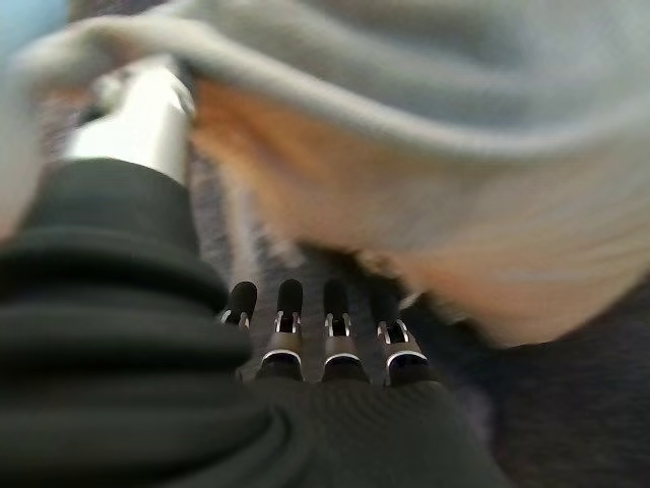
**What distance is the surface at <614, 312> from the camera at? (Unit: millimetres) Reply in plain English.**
In camera coordinates, the surface at <614, 312> has a depth of 275 mm.

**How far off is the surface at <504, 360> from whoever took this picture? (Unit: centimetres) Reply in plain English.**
The surface at <504, 360> is at a depth of 30.3 cm.

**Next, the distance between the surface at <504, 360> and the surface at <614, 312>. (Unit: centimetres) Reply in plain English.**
The distance from the surface at <504, 360> to the surface at <614, 312> is 9.6 cm.

